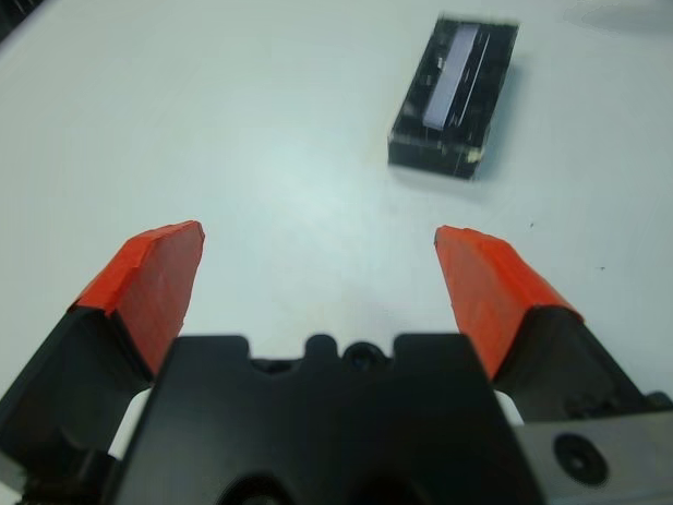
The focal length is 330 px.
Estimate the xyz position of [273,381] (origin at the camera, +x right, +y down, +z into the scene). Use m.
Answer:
(-0.010, 0.021, 0.052)

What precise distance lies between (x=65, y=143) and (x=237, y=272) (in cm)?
25.3

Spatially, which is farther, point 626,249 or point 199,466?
point 626,249

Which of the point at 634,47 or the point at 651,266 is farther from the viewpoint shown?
the point at 634,47

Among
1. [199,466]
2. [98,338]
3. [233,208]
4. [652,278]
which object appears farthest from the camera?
[233,208]

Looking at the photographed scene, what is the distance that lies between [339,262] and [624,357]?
0.527ft

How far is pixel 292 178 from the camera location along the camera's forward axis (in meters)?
0.256

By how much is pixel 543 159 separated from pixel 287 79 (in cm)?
22.2

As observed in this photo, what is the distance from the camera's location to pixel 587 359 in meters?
0.063

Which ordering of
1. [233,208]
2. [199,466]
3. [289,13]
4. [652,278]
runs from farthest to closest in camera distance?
[289,13], [233,208], [652,278], [199,466]

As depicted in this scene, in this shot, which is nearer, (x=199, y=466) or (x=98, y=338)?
(x=199, y=466)

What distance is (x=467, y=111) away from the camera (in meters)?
0.221

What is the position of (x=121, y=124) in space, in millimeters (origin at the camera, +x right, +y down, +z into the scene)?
(-211, -125, 315)

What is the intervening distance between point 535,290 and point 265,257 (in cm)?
18.0

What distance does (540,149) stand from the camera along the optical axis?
0.233 meters

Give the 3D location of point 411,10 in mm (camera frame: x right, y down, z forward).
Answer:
(71, -228, 318)

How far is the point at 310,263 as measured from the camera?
0.728 feet

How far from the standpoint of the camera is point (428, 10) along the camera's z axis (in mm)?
314

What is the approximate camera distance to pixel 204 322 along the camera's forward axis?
0.216 meters

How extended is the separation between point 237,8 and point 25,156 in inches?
10.91

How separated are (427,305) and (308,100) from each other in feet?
0.666

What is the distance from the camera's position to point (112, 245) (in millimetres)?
253

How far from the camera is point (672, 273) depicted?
187 mm
